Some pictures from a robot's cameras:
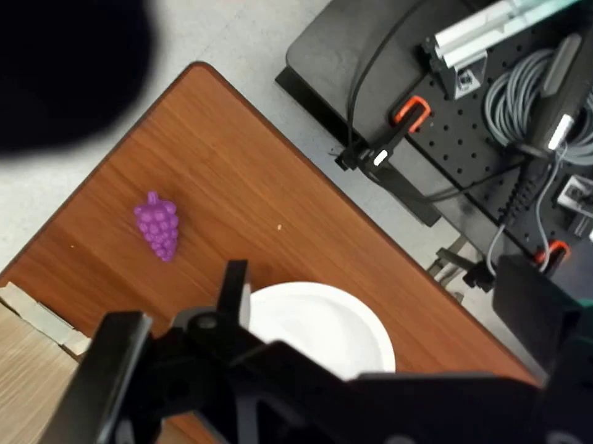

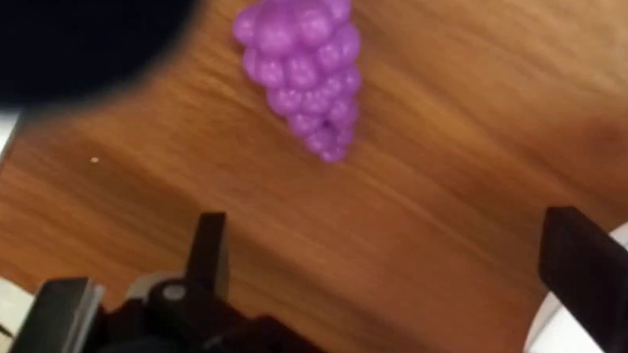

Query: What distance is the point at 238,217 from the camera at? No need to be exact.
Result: Roughly 26 cm
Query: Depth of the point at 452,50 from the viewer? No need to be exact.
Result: Roughly 23 cm
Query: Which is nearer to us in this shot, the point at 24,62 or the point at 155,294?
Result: The point at 155,294
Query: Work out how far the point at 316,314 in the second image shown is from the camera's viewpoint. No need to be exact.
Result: Roughly 27 cm
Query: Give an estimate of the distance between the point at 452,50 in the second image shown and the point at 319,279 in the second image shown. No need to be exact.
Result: Roughly 12 cm
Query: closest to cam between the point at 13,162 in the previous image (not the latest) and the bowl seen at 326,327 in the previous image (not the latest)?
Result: The bowl seen at 326,327 in the previous image (not the latest)
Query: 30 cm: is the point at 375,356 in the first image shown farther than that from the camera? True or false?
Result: True
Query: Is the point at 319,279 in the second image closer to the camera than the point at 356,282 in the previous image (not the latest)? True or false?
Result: True
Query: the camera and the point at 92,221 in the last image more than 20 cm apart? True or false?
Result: True
